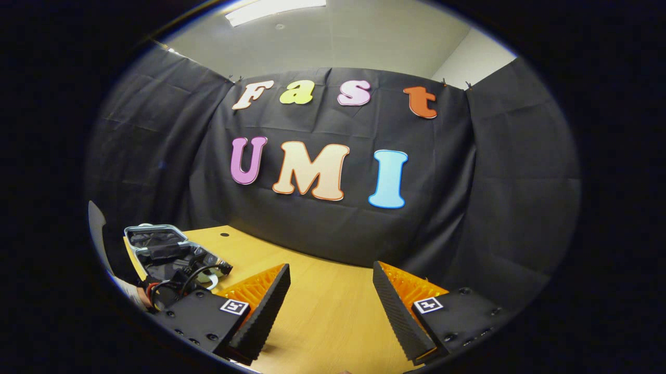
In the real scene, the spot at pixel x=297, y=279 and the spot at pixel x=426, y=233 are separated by 63.3 centimetres, point to point.
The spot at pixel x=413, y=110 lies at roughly 74.3 centimetres from the camera.
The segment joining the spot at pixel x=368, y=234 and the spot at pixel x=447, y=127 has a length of 78.7 centimetres.
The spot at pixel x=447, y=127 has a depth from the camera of 70.0 centimetres.
